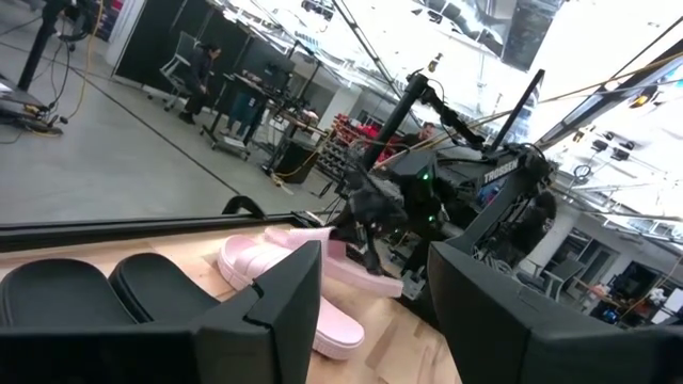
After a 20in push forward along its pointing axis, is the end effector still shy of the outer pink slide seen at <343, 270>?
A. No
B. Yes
A
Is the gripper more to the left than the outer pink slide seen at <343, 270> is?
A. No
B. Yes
A
